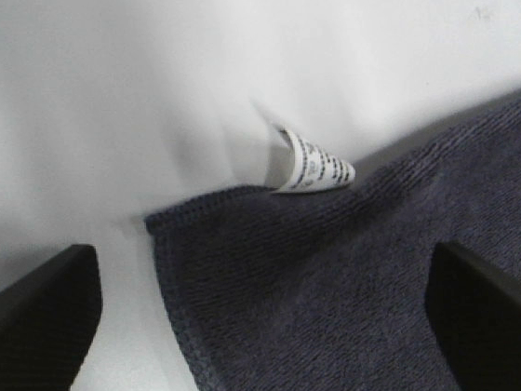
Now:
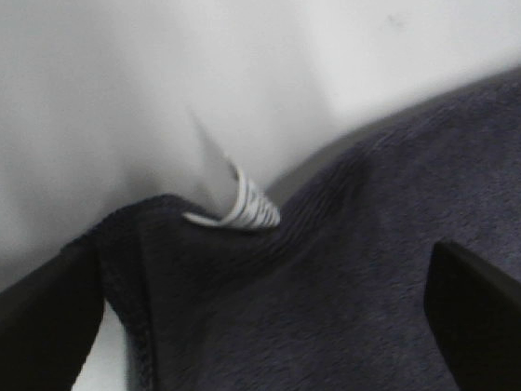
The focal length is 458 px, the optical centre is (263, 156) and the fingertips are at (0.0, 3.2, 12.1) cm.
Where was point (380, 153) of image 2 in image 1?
[473, 139]
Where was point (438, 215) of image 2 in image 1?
out of view
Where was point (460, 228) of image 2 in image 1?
out of view
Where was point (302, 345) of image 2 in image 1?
[396, 320]
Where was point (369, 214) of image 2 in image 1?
[460, 201]
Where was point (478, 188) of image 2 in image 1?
out of view
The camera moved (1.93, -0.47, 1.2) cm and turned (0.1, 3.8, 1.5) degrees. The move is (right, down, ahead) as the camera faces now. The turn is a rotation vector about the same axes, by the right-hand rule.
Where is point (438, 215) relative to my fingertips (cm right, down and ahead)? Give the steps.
Same point in image 1: out of view, so can't triangulate
Estimated depth ~ 16.7 cm
Right of the camera = (x - centre x) * depth / focal length = (438 - 263) * 16.7 / 458 = 6.4 cm
Down from the camera = (y - centre y) * depth / focal length = (215 - 156) * 16.7 / 458 = 2.2 cm
From the fingertips = (right, down, depth) - fingertips = (6.4, 2.2, 16.7) - (0.0, 3.2, 12.1) = (6.4, -1.0, 4.6) cm
If I closed now, would that point be between the fingertips? no
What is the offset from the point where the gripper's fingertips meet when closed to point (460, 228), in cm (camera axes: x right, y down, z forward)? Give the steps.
Same point in image 1: out of view, so can't triangulate
Estimated depth ~ 17.2 cm
Right of the camera = (x - centre x) * depth / focal length = (460 - 263) * 17.2 / 458 = 7.4 cm
Down from the camera = (y - centre y) * depth / focal length = (228 - 156) * 17.2 / 458 = 2.7 cm
From the fingertips = (right, down, depth) - fingertips = (7.4, 2.7, 17.2) - (0.0, 3.2, 12.1) = (7.4, -0.5, 5.1) cm
If I closed now, would that point be between the fingertips? no
